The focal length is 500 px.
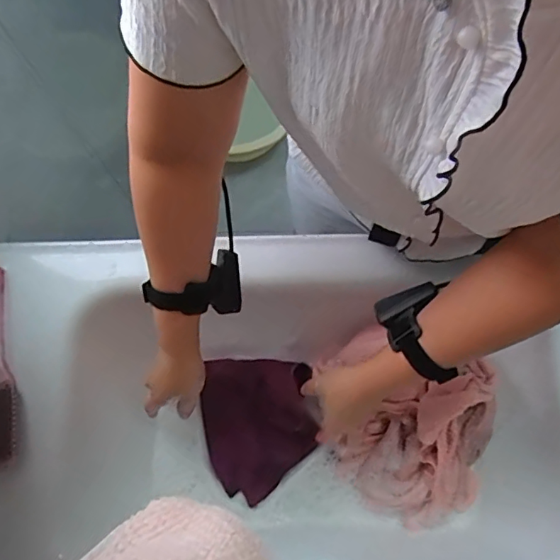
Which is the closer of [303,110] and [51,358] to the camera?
[303,110]

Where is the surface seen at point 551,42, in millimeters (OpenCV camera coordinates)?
(115, -101, 214)

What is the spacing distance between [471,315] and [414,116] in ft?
0.702

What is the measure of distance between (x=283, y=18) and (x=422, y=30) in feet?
0.264

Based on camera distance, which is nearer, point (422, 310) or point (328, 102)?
point (328, 102)

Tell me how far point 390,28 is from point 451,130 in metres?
0.061

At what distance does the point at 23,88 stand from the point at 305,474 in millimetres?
703

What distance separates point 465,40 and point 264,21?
0.118 meters

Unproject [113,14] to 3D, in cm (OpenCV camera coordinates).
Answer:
(-37.2, -59.1, 112.2)

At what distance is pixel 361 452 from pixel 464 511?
0.146m

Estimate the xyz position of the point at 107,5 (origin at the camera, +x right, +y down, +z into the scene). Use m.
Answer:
(-0.376, -0.599, 1.099)

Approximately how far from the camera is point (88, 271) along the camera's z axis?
2.070 ft

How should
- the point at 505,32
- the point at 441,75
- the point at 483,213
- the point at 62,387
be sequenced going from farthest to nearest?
the point at 62,387, the point at 483,213, the point at 441,75, the point at 505,32

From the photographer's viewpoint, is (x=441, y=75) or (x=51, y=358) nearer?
(x=441, y=75)

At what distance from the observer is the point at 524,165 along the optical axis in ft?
0.882

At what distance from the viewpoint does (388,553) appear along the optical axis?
2.145 feet

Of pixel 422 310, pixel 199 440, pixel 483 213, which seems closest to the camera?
pixel 483 213

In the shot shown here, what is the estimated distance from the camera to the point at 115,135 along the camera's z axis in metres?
1.161

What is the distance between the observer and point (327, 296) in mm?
663

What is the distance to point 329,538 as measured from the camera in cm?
66.6

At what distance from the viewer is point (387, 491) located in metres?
0.660

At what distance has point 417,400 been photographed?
618mm

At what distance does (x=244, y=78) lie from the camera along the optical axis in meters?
0.392
